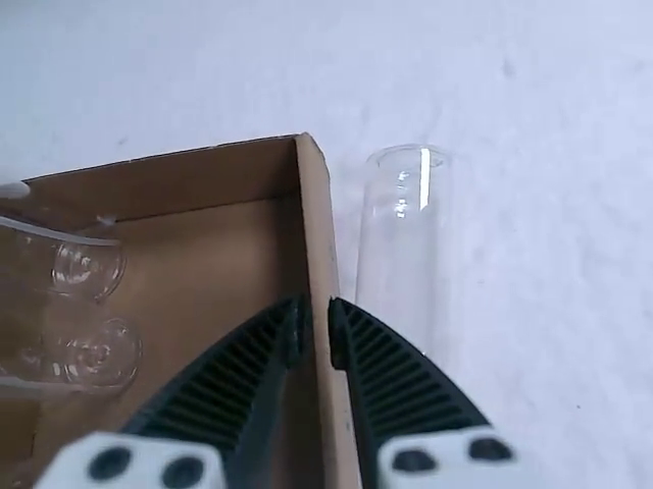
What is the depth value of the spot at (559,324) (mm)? Maybe 204 mm.
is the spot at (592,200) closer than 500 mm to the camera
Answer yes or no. yes
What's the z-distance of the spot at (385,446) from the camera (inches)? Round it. Around 3 in.
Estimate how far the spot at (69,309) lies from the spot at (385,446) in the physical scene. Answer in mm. roughly 198 mm
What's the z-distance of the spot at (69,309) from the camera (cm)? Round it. About 22 cm from the camera.
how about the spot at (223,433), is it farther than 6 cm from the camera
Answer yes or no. yes
